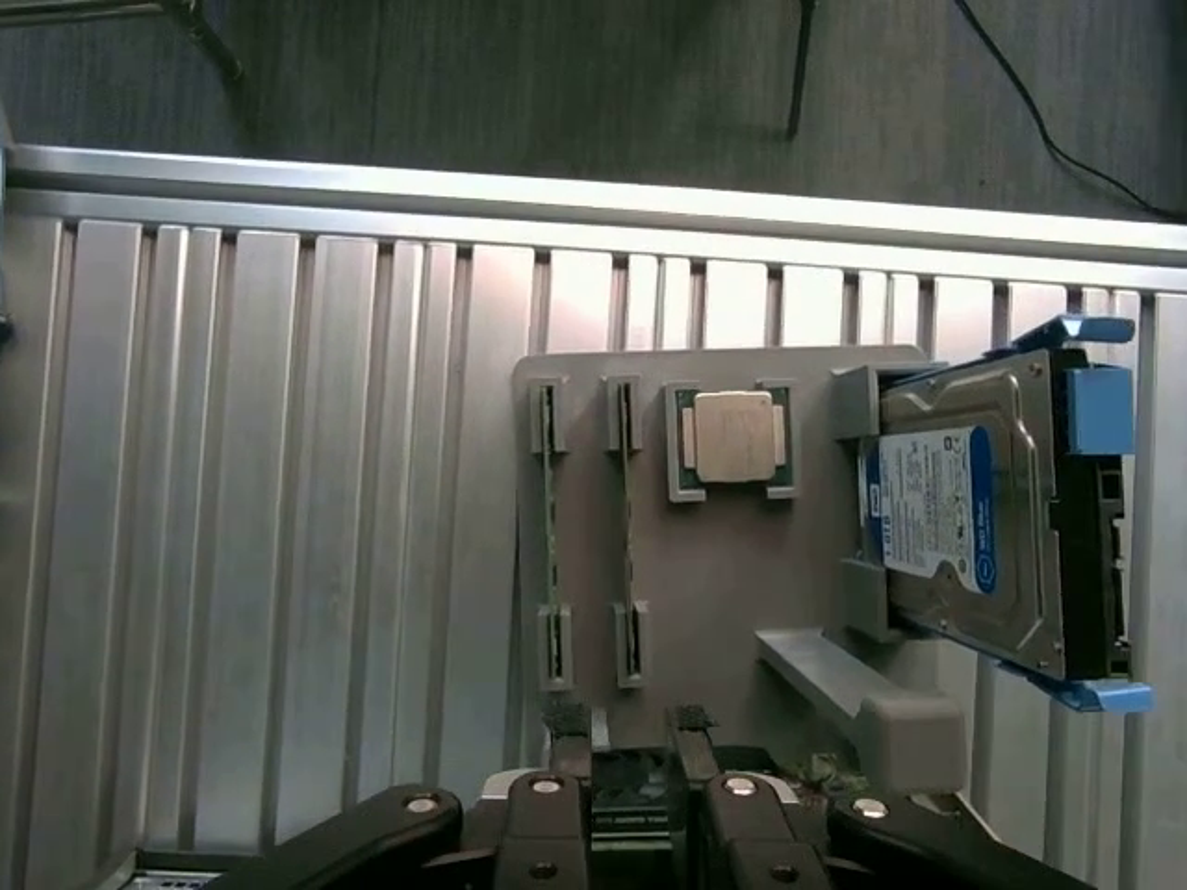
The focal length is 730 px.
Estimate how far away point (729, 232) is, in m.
0.378
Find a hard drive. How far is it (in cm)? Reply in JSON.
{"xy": [991, 471], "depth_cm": 24.7}
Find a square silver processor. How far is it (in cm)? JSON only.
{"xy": [731, 431], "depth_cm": 35.0}
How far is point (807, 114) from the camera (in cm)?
127.4
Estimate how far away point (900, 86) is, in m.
1.287
